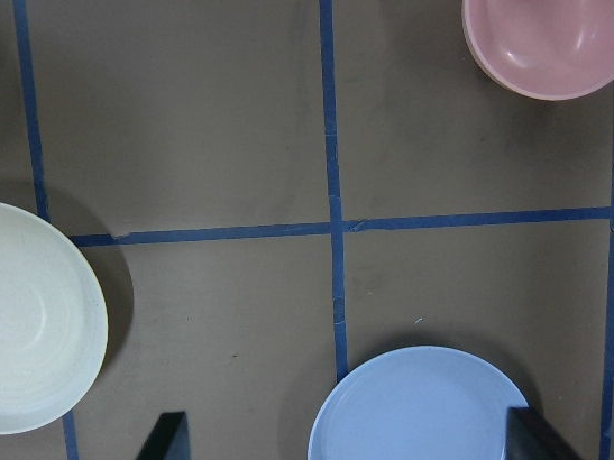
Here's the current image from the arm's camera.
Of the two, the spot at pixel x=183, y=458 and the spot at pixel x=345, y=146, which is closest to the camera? The spot at pixel x=183, y=458
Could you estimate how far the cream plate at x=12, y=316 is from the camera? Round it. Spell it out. Forty-five centimetres
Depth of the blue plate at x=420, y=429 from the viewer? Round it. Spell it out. Forty-seven centimetres
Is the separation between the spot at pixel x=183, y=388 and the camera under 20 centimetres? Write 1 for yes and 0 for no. 0
